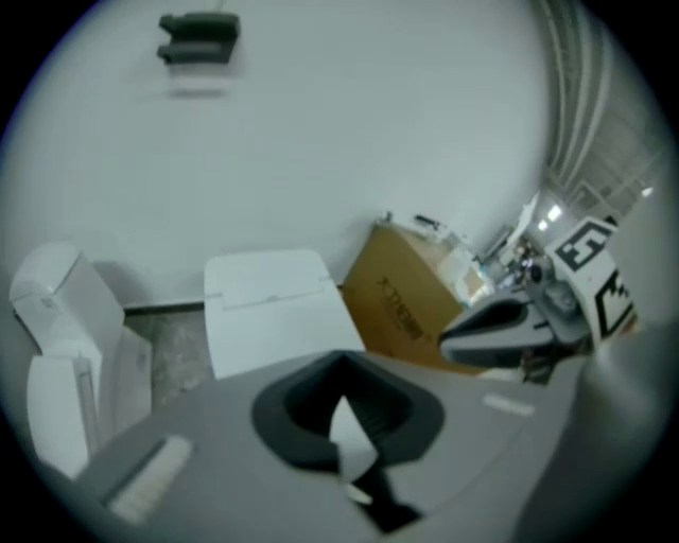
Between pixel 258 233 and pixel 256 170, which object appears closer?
pixel 256 170

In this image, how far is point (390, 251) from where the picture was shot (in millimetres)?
740

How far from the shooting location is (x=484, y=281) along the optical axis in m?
0.845

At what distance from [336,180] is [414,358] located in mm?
823

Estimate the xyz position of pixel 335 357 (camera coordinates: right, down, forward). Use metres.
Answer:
(-0.005, 0.056, 0.096)

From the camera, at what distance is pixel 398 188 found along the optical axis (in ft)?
2.241

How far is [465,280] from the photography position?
26.87 inches

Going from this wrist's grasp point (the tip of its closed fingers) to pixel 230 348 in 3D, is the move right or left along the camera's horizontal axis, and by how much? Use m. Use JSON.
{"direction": "left", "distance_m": 0.265}

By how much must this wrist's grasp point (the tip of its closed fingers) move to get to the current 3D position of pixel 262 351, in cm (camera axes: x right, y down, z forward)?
(-19.7, 13.3, 22.0)

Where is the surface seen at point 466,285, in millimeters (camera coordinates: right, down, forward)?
(534, 59, 593)

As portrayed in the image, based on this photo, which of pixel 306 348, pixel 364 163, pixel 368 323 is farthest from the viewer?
pixel 368 323

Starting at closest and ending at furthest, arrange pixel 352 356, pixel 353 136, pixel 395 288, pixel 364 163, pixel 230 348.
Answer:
pixel 352 356, pixel 230 348, pixel 353 136, pixel 364 163, pixel 395 288

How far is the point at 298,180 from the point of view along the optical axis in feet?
1.607

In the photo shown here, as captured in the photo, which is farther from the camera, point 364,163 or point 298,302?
point 364,163

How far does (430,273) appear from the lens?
22.91 inches

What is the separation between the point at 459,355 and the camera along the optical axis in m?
0.110

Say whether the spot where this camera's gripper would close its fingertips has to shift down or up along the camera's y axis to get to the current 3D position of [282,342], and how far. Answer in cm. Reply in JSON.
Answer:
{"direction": "down", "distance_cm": 12.1}

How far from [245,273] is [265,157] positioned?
0.354 m

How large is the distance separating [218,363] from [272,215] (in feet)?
1.615

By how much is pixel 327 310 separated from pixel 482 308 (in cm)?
40.0

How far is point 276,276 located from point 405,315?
22.24 inches

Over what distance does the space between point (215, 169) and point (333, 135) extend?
0.370 m

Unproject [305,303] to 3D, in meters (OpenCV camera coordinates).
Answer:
(-0.112, 0.093, 0.460)

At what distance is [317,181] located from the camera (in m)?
0.522

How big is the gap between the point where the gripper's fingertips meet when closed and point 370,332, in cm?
84.6

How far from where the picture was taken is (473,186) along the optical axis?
34.76 inches

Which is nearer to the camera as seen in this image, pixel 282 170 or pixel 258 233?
pixel 282 170
